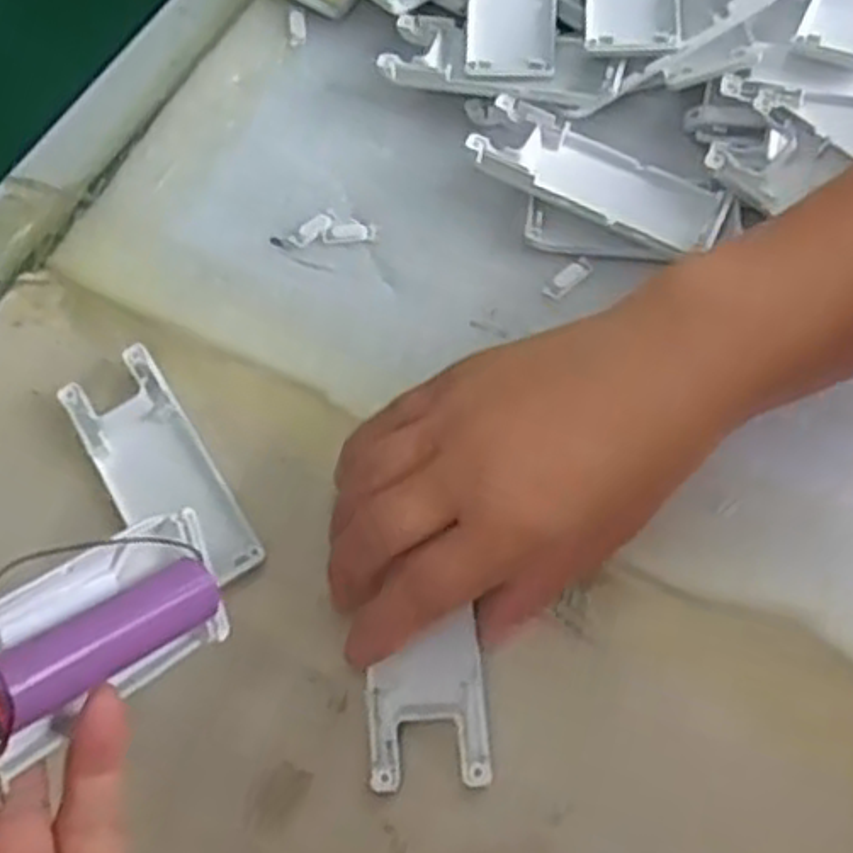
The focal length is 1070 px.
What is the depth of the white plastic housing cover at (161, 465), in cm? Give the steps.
Endpoints: (122, 354), (251, 572)
Physical size ≈ 9.6 cm
Size in pixels = √((251 − 122)² + (572 − 354)²) = 253 px
Depth = focal length × physical size / size in pixels = 1070 × 9.6 / 253 = 40.6 cm
